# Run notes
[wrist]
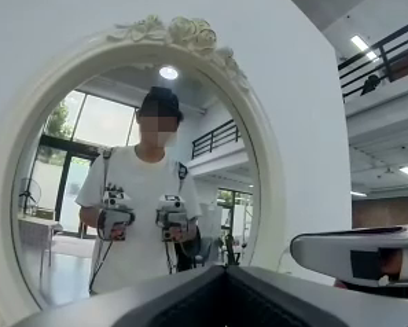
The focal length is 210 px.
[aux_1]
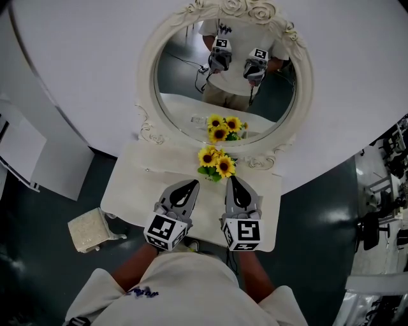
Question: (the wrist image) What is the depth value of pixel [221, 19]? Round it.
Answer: Approximately 49 cm

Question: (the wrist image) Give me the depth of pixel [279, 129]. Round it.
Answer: Approximately 50 cm

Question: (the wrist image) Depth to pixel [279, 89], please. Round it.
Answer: Approximately 53 cm

